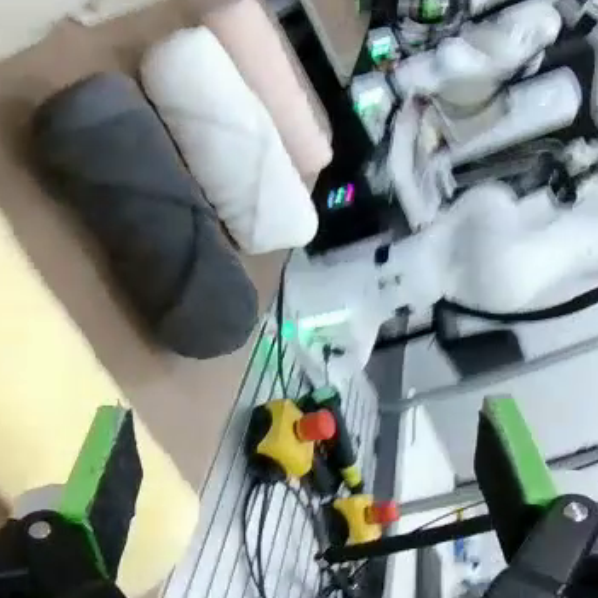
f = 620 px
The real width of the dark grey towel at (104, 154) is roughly 0.07 meters.
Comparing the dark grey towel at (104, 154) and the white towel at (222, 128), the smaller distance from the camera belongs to the dark grey towel.
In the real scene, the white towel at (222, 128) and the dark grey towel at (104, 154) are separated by 0.18 meters, point to point.
